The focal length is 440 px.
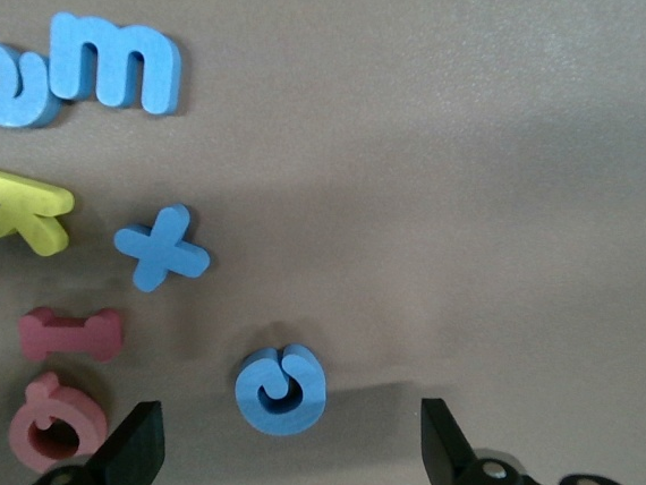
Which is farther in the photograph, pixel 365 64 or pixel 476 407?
pixel 476 407

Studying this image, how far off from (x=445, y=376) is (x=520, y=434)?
37 millimetres

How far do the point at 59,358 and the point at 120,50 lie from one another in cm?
10.9

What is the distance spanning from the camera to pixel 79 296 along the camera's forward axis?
0.152 m

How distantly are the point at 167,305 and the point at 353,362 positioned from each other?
0.224ft

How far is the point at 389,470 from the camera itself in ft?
0.539

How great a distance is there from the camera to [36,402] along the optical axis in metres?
0.149

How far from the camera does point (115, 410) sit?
0.161m

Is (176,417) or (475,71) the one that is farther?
(176,417)

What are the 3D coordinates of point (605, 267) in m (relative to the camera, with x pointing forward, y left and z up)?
(0.147, -0.096, -0.009)

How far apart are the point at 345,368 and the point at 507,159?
90mm

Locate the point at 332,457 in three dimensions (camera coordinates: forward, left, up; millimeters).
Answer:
(164, -4, -81)

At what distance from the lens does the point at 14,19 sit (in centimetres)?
13.4

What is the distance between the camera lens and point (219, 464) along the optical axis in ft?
0.541

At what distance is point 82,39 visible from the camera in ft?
0.416

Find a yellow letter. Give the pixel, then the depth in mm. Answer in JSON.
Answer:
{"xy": [18, 207], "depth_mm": 137}

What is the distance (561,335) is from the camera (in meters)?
0.152
